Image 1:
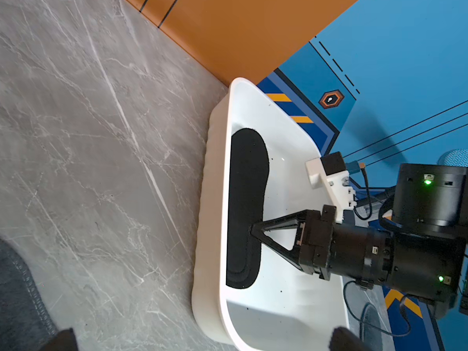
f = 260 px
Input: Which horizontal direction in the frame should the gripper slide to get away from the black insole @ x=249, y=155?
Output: left
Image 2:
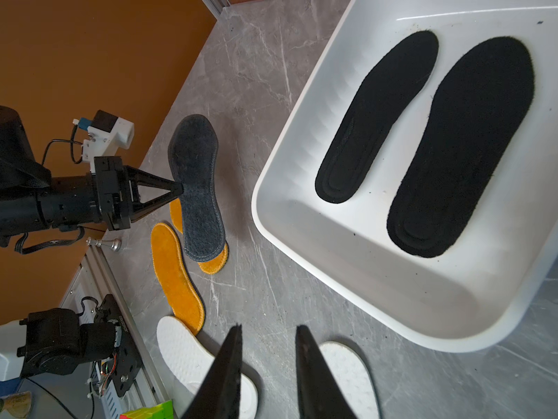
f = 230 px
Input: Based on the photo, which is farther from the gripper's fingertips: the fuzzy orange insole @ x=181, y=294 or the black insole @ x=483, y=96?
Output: fuzzy orange insole
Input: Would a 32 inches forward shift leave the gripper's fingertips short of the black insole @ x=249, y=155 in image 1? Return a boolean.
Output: False
